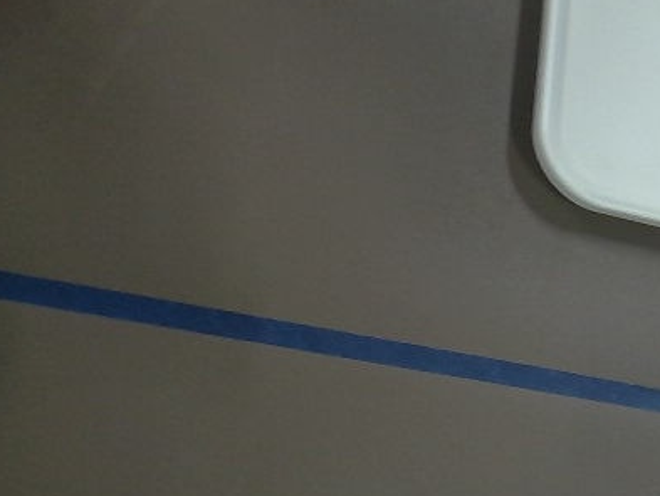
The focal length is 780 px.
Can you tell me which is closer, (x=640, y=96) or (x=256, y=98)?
(x=256, y=98)

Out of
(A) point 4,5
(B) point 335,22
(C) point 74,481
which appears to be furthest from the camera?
(B) point 335,22

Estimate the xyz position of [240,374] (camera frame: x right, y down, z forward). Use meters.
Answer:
(-0.032, 0.046, 0.286)

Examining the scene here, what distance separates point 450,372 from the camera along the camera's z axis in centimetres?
30.3

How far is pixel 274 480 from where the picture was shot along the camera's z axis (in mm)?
280

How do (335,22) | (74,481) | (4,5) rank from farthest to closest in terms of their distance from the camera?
(335,22) > (4,5) > (74,481)

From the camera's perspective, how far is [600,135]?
13.19 inches

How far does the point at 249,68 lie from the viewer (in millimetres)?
314

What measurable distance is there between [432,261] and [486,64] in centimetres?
9.2

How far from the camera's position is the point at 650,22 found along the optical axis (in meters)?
0.357

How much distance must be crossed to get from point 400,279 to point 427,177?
0.045 m

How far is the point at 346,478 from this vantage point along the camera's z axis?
0.936ft

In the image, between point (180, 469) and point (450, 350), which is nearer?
point (180, 469)

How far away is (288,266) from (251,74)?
0.252ft

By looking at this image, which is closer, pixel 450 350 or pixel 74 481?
pixel 74 481

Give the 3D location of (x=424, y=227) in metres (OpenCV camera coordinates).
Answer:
(0.038, -0.008, 0.313)

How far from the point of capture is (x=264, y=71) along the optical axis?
12.40 inches

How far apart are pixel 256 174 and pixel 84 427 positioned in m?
0.110

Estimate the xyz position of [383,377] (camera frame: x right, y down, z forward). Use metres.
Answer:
(0.020, 0.050, 0.297)

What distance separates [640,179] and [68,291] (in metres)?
0.237

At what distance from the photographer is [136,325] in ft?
0.926

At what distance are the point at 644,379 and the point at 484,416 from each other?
0.252 feet

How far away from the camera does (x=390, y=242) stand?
1.012 feet
